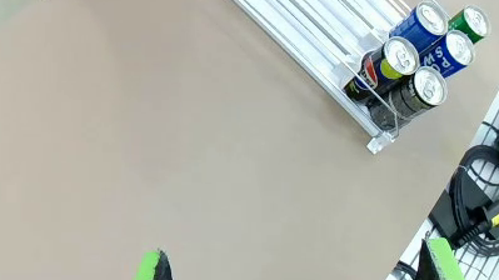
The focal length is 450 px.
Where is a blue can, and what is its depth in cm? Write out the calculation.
Position in the image: (424, 25)
Edges: (409, 16), (435, 42)
Size in pixels = sqrt((435 - 409)^2 + (42 - 16)^2) = 37 px
Actual size: about 4.7 cm
Depth = focal length * actual size / size in pixels = 450 * 4.7 / 37 = 57.2 cm
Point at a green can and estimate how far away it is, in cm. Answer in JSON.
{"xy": [470, 21], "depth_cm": 58.1}
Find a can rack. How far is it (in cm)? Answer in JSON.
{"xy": [329, 9], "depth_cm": 67.9}
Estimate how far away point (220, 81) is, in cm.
58.9
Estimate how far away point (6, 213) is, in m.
0.453
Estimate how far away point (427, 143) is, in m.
0.668
